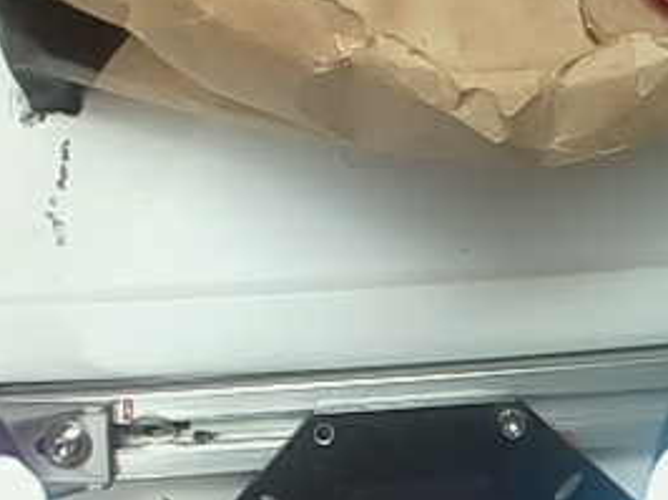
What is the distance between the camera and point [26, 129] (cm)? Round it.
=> 28 cm.
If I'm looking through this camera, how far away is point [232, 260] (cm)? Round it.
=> 28 cm.
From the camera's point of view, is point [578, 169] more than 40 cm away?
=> No.
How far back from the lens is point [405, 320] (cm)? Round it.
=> 28 cm.
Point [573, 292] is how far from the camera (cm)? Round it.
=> 28 cm.
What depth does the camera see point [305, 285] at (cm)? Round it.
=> 28 cm.
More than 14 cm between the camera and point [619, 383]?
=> Yes.
